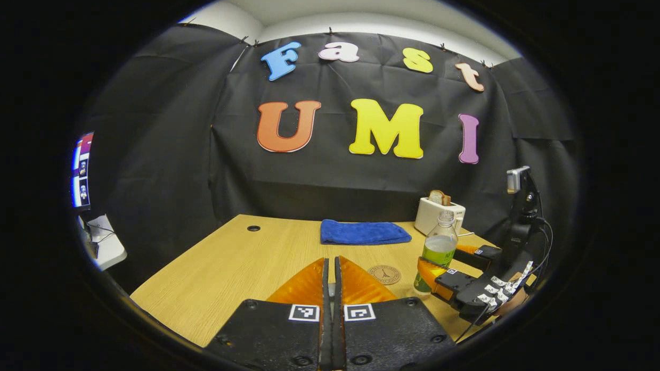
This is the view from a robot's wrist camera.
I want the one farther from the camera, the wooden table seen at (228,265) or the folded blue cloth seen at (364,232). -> the folded blue cloth
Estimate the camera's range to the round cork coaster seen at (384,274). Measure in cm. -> 36.2 cm
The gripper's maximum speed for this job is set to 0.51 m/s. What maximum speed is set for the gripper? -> The gripper's maximum speed is set to 0.51 m/s.
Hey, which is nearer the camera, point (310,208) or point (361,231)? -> point (361,231)
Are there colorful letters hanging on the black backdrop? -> Yes, colorful letters are hanging on the black backdrop.
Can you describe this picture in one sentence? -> A fisheye view shows two grippers with orange fingers over a wooden table holding several objects, with colorful letters on a black backdrop behind it.
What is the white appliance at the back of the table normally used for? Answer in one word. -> Toasting
